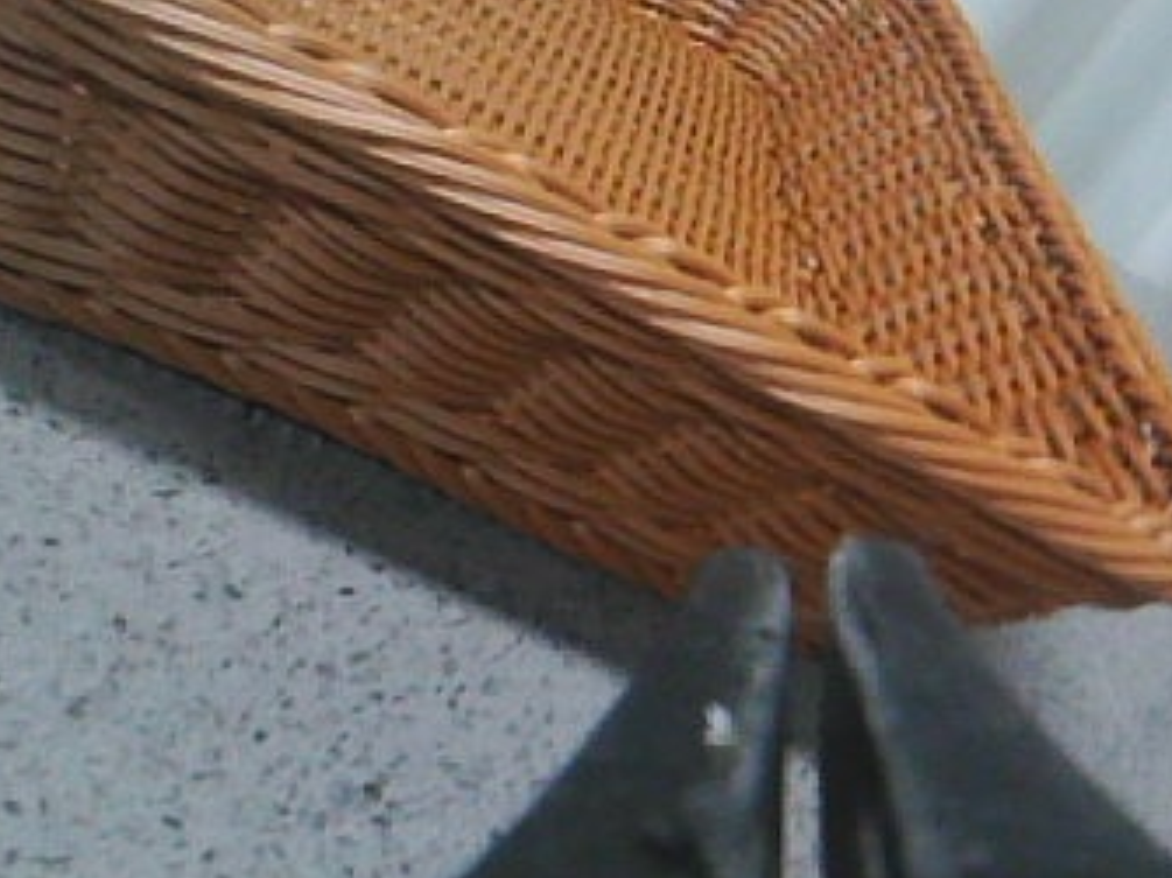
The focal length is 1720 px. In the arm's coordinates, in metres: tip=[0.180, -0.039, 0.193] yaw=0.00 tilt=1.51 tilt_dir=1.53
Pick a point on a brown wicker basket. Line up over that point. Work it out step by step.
Brown wicker basket: pixel (488, 57)
Going straight down, the gripper lands: below the image
Error right in the image: about -0.028 m
Error up in the image: about 0.298 m
Image right, in the arm's axes = (cos(yaw), sin(yaw)) = (cos(0.00), sin(0.00)) = (1.000, 0.000)
Image up, in the arm's axes = (-sin(yaw), cos(yaw)) = (0.000, 1.000)
Move = error right * image right + error up * image up = -0.028 * (1.000, 0.000) + 0.298 * (0.000, 1.000) = (-0.028, 0.298) m
Target = tip + move = (0.180, -0.039) + (-0.028, 0.298) = (0.152, 0.259) m
Distance to move = sqrt((-0.028)^2 + 0.298^2) = 0.299 m
Already lined up (within 0.02 m)? 0.299 >= 0.02, so no
